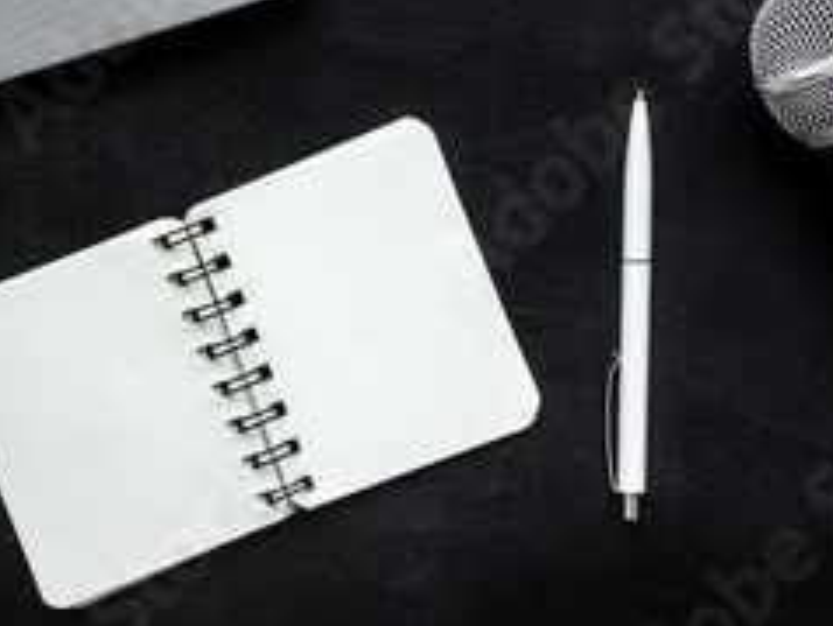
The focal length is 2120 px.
The straight-line distance between the blank white page near (372, 313) and the spiral notebook near (236, 365) is 48 millimeters.
The distance between the camera and the white pen near (635, 316) comes out to 683 millimeters.
Going straight from the white pen near (635, 316) to the spot at pixel (827, 319) covers 63 millimeters.
The segment joining the spot at pixel (561, 113) and the spot at pixel (92, 417) has a length of 182 millimeters.
